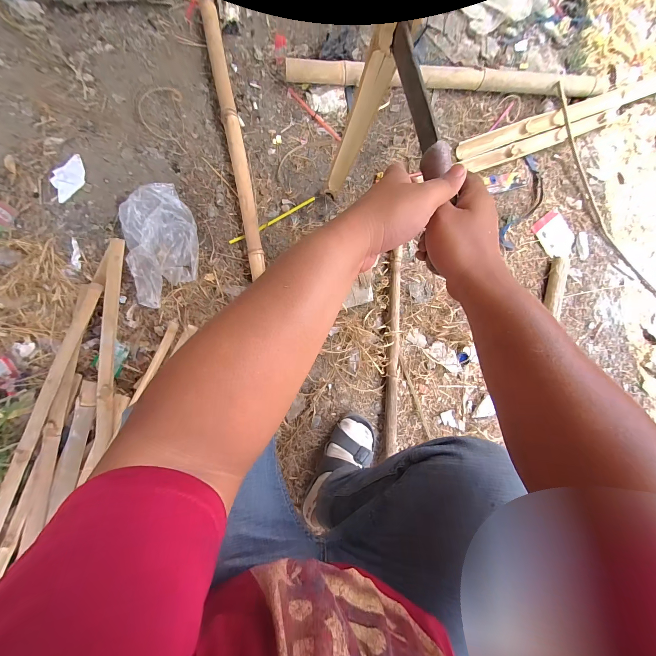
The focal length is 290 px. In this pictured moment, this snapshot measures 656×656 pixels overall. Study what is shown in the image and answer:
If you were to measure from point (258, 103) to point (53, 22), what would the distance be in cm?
46.1

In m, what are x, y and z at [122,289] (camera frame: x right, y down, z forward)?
(-0.471, -0.089, 0.663)

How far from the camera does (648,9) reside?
922 millimetres

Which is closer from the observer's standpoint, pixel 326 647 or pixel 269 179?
pixel 326 647

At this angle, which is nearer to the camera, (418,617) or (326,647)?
(326,647)

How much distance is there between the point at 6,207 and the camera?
62.2 cm

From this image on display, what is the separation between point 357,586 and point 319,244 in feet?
1.032

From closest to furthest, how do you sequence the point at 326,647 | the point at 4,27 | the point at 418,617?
the point at 326,647, the point at 418,617, the point at 4,27

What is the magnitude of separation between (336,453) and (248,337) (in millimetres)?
535

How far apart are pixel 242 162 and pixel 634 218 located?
3.847ft

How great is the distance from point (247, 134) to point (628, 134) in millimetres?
1147

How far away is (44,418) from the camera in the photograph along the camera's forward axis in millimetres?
589

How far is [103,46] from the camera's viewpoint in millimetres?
664

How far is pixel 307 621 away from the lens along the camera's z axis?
20.8 centimetres

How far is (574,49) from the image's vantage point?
0.858m

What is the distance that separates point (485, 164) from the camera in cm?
79.2

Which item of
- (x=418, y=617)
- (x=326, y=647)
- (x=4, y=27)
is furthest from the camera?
(x=4, y=27)

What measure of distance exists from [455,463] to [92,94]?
3.390ft

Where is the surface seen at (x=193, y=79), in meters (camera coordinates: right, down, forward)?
(-0.325, -0.599, 0.698)

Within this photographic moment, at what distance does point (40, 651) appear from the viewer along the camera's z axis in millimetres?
114

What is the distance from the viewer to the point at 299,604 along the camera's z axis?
222 mm

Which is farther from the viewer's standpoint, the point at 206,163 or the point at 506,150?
the point at 506,150

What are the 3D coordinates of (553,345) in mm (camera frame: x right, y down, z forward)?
(183, 14, 234)
